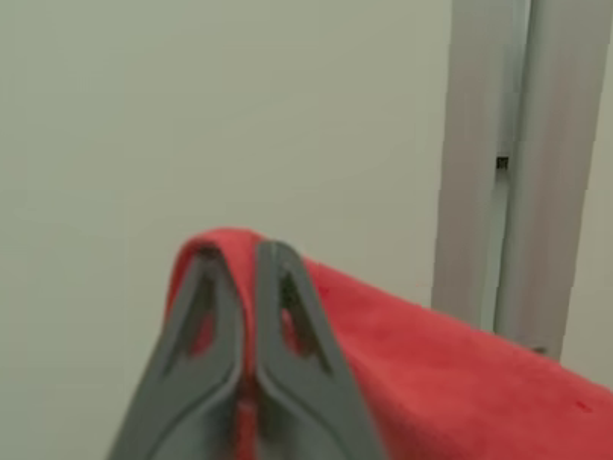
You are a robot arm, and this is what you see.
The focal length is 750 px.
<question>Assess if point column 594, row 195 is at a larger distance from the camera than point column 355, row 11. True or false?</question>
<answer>True.</answer>
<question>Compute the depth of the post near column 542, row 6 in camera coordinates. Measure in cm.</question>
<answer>About 36.6 centimeters.</answer>
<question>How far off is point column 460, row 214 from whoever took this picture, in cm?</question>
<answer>About 39.7 centimeters.</answer>
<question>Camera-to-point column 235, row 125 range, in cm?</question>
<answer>About 35.7 centimeters.</answer>
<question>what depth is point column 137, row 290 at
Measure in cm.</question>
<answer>About 37.8 centimeters.</answer>
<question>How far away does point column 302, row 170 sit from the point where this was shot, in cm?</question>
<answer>About 37.2 centimeters.</answer>
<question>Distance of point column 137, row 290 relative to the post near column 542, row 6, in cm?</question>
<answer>About 24.3 centimeters.</answer>
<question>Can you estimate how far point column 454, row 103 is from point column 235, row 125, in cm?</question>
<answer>About 10.8 centimeters.</answer>
